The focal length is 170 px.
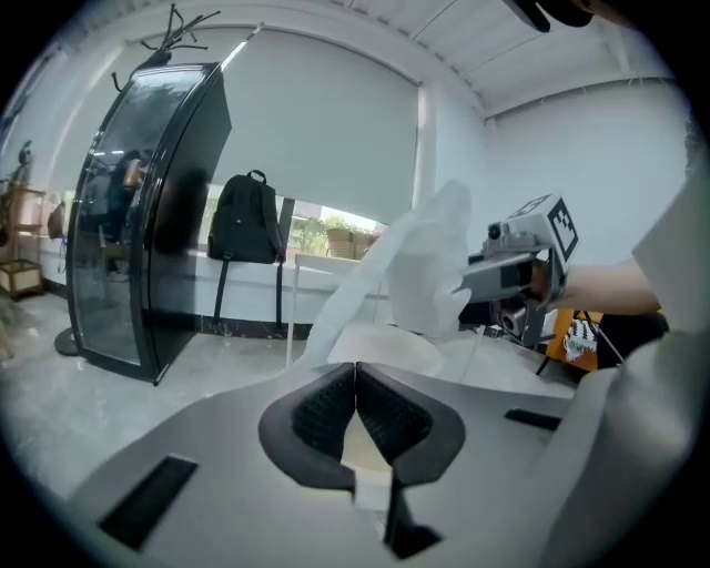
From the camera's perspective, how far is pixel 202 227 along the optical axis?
30.32 inches

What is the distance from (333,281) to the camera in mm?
896

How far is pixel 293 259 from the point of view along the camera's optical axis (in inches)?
35.59

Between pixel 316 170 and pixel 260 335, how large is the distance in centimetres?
106.9

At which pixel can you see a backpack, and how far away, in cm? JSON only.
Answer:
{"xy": [245, 219], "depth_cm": 69.0}

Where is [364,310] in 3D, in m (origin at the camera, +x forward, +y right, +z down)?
(1.000, 0.049, 0.176)

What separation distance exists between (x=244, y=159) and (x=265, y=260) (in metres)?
0.691

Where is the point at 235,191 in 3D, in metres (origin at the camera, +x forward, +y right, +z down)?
(0.666, -0.591, -0.440)

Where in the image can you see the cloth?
(428,265)

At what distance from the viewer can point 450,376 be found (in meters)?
0.720

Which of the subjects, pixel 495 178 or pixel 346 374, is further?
pixel 495 178

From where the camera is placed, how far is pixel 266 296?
0.786 meters

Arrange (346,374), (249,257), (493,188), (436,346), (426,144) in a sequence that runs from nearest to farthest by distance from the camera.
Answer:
1. (346,374)
2. (249,257)
3. (436,346)
4. (426,144)
5. (493,188)

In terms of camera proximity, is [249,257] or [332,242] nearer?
[249,257]

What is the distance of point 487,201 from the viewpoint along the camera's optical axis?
1.460 metres

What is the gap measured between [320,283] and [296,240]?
291 millimetres

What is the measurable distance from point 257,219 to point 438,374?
120.3cm

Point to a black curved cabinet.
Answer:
[150,216]

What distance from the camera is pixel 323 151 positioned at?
97.9 cm

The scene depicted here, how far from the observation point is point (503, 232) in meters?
0.158
